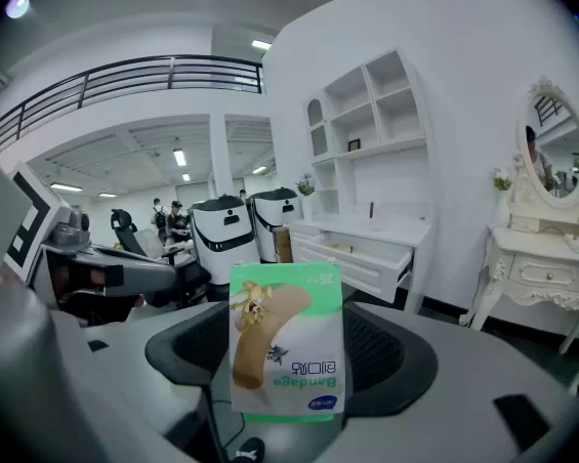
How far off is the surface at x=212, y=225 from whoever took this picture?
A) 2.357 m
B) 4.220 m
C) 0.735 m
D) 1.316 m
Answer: D
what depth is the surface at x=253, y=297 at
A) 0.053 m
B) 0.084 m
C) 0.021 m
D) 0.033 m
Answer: B
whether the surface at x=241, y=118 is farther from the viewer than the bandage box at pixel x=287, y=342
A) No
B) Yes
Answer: B
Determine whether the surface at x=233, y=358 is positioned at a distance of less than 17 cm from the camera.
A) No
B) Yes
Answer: B
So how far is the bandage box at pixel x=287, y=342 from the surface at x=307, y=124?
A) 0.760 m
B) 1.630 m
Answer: B
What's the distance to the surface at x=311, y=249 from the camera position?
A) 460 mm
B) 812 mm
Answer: B
